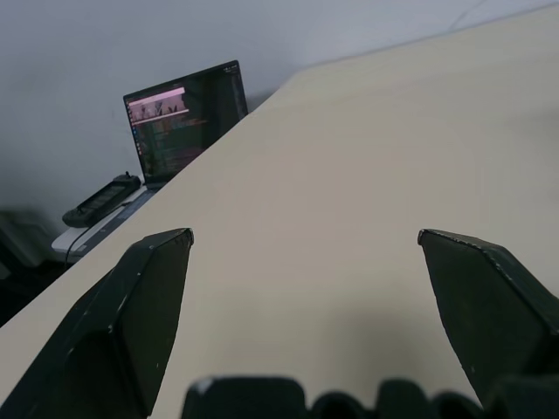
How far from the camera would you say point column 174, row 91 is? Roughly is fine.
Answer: About 32 inches.
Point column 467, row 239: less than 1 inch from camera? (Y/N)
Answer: N.
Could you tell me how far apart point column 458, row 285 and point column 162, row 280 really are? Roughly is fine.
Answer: About 3 inches.
